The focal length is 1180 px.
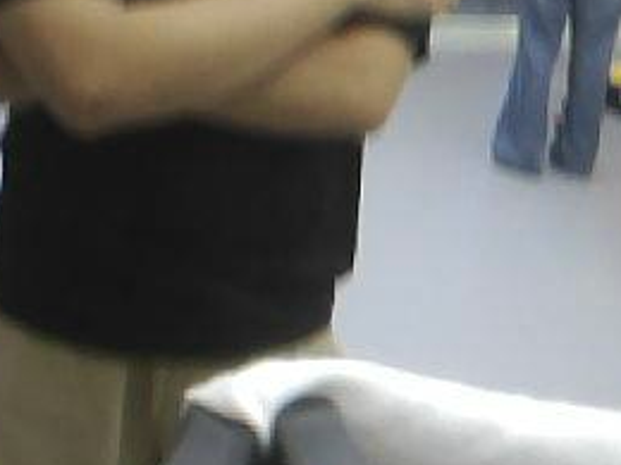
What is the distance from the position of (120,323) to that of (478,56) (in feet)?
15.34

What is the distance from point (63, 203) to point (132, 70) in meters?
0.21

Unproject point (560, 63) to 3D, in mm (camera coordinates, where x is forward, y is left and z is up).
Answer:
(4178, -877, 600)

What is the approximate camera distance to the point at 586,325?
3.07 m

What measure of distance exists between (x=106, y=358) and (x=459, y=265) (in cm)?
245.1

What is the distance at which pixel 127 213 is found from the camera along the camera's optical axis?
92.1 cm

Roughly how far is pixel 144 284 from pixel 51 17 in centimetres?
26.1

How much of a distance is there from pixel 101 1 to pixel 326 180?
275 mm

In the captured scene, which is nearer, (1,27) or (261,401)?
(261,401)

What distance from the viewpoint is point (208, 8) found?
776 mm

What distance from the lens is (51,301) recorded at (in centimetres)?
96.0

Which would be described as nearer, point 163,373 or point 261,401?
point 261,401

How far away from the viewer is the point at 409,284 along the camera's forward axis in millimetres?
3191

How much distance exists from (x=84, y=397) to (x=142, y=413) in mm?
52

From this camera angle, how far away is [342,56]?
32.78 inches

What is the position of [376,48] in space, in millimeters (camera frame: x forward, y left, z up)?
(843, -47, 132)

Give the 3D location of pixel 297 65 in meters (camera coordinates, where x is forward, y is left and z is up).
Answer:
(0.823, 0.009, 0.118)

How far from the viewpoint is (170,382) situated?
97.3cm

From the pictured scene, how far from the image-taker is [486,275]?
10.845 feet

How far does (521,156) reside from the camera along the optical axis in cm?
414.1
